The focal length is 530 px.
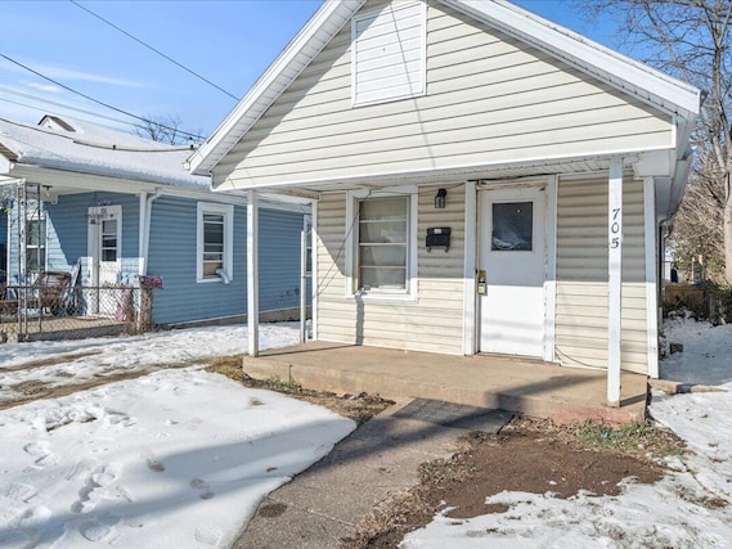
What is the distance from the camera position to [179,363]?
7.72 metres

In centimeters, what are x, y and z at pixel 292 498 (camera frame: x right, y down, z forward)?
(-48, 147, 345)

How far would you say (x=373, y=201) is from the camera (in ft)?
25.1

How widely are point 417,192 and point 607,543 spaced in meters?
5.14

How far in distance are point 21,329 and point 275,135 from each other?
6340 mm

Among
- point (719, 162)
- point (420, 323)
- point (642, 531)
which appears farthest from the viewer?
point (719, 162)

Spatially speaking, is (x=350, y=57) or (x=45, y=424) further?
(x=350, y=57)

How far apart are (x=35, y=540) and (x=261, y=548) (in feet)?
4.04

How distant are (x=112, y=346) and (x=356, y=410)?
18.7ft

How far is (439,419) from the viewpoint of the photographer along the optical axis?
4871mm

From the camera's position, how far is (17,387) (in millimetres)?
6169

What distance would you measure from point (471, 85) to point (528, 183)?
173cm

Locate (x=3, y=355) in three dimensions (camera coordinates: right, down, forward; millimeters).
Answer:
(-5562, 1242, 7995)

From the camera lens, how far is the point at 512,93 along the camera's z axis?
4924 millimetres

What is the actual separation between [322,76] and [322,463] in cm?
428

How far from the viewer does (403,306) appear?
24.1 feet

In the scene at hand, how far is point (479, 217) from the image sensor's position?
6.81 m

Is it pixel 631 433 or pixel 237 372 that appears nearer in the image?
pixel 631 433

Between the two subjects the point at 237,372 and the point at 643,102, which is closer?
the point at 643,102

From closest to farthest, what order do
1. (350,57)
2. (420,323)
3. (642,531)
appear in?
(642,531), (350,57), (420,323)

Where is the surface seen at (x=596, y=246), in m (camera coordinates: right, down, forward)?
(2.61, -0.32, 6.06)

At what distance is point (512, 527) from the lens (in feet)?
9.68

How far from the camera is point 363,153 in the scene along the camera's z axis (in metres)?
5.76
